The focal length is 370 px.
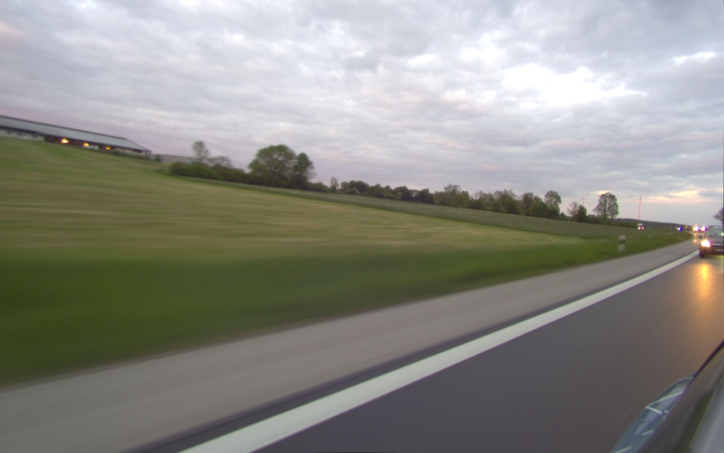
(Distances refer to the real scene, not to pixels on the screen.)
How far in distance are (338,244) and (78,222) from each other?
991 centimetres

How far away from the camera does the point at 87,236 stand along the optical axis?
1137 cm

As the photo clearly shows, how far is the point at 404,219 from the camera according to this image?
121ft

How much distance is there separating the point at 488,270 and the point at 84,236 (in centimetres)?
1187

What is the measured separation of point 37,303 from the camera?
17.5 feet

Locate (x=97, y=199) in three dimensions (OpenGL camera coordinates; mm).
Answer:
(-15916, 1367, -22932)

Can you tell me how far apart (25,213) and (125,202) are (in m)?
7.88

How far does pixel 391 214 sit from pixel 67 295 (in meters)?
38.5

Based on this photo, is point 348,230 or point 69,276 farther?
point 348,230

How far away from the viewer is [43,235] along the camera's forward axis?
35.4 feet

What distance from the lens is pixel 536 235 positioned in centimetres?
3468

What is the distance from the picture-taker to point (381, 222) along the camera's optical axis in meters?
30.8

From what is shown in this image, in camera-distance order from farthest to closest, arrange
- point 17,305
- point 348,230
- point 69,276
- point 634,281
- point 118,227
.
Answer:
point 348,230 > point 118,227 > point 634,281 > point 69,276 > point 17,305

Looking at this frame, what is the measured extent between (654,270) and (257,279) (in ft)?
41.6

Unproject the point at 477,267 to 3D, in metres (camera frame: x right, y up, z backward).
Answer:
(3.21, -1.17, -9.96)

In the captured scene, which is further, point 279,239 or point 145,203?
point 145,203

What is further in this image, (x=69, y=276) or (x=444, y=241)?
(x=444, y=241)

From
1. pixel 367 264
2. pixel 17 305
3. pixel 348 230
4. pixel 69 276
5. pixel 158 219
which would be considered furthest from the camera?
pixel 348 230

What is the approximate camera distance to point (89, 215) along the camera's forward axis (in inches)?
632

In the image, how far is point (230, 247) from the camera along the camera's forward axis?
41.0 ft

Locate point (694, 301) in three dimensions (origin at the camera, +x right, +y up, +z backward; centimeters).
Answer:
(667, -150, -740)

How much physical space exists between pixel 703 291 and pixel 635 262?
7188 millimetres

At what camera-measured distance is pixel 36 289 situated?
5621 millimetres
